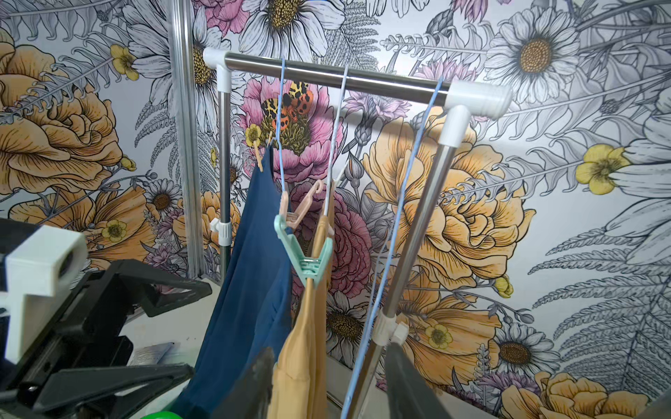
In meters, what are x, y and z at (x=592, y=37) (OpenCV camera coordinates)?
(0.368, -0.238, 0.329)

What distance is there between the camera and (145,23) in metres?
0.564

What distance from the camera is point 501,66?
1.249ft

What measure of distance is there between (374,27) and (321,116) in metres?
0.184

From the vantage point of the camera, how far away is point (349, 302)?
0.651 meters

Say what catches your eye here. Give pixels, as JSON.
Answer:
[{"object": "bare blue wire hanger", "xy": [401, 203]}, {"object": "mint pin", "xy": [310, 267]}]

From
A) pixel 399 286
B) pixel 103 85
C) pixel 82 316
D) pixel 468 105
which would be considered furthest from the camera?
pixel 103 85

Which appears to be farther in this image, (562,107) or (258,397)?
(562,107)

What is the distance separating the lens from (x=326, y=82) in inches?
11.68

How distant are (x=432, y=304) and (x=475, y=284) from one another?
102 millimetres

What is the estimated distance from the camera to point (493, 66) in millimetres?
386

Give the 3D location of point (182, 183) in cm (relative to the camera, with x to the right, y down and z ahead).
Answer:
(-48.2, -11.0, 77.0)

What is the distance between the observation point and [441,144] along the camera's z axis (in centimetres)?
25.2

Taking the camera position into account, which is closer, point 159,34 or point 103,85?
point 103,85

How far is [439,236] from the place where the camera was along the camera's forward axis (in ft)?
1.630

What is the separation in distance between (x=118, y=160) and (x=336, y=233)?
591 millimetres

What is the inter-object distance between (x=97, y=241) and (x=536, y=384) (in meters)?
1.095

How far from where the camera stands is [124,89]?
1.871 ft
